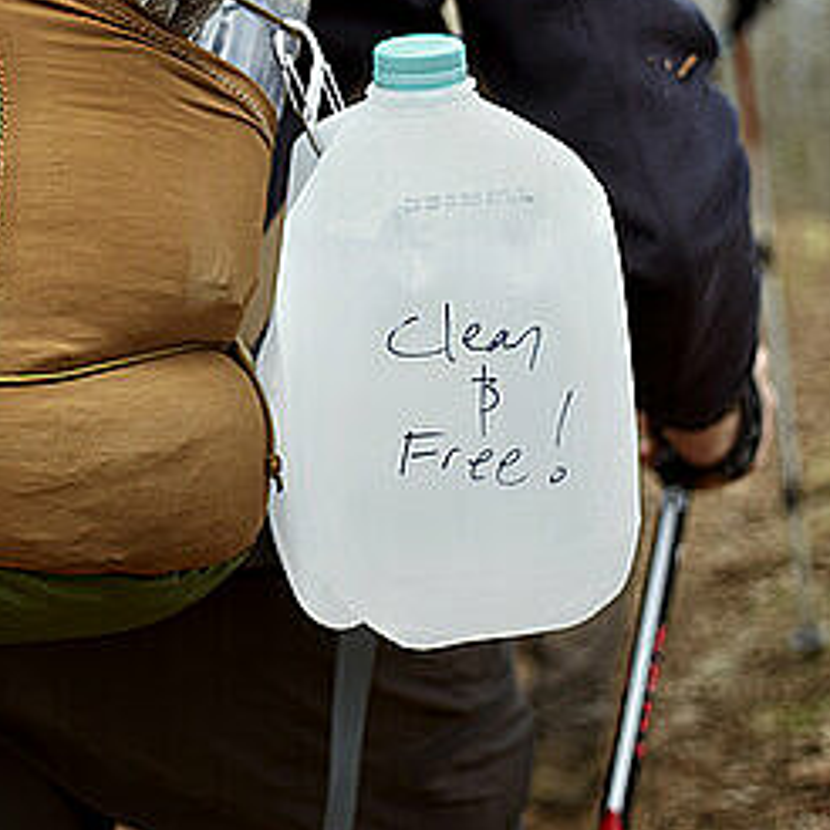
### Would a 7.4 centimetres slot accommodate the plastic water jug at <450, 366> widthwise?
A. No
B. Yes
A

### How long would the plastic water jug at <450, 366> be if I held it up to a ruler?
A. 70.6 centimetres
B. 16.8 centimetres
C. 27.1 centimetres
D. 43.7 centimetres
C

